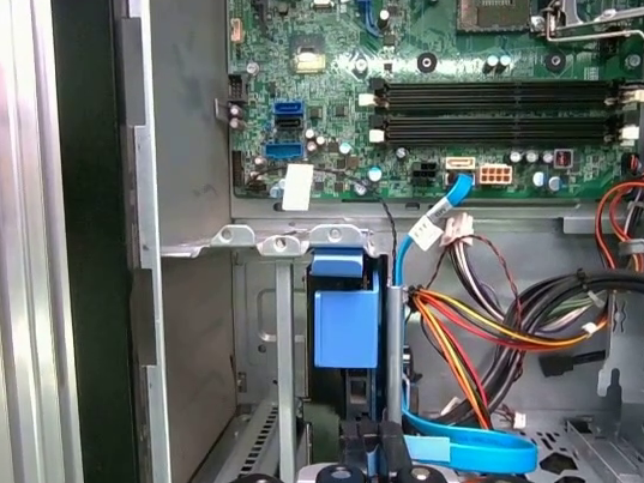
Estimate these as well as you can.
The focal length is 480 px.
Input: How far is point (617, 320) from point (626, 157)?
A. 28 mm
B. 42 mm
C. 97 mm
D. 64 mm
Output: C
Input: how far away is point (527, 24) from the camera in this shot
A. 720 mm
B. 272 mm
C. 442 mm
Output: B
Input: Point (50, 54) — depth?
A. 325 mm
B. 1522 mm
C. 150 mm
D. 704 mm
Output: A
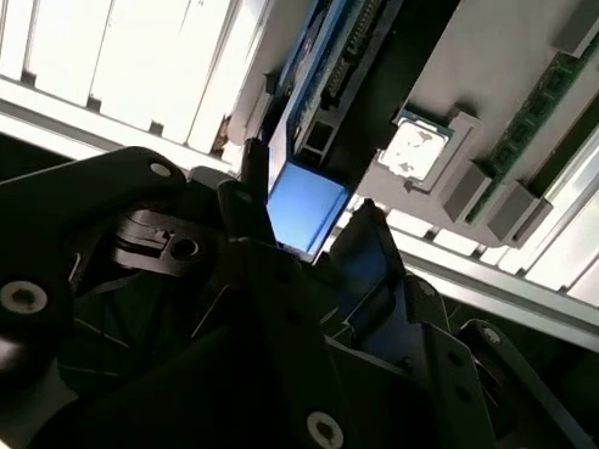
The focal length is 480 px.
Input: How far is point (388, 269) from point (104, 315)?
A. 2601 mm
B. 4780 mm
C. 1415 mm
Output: C
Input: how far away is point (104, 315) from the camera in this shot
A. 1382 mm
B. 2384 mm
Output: A
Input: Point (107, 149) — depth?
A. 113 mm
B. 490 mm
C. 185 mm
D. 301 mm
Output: D
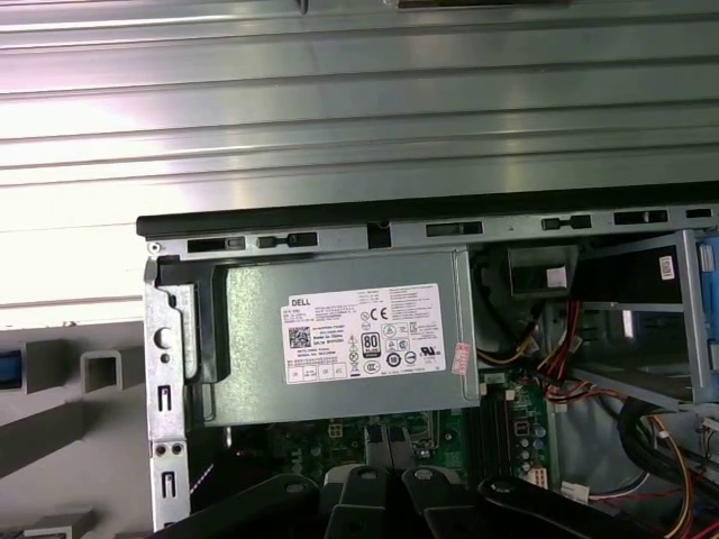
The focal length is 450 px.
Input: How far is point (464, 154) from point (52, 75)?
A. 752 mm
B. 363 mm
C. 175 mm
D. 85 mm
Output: B
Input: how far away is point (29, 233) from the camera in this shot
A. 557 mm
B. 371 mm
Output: B
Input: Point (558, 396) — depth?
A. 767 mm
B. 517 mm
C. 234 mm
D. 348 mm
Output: D
